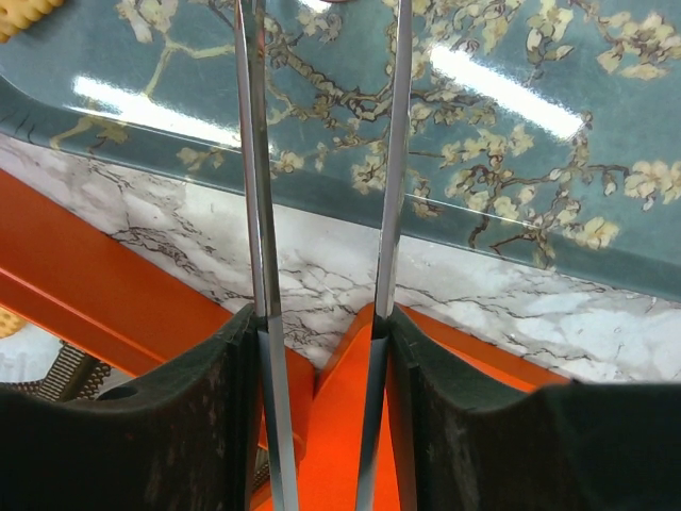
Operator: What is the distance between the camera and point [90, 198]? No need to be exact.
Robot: 19 cm
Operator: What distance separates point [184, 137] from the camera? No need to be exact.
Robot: 17 cm
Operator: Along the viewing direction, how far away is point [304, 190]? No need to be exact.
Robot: 17 cm
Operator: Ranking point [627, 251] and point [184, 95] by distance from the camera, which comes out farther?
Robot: point [627, 251]
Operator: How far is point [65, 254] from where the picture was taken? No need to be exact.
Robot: 17 cm
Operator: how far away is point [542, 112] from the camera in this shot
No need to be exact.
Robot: 16 cm
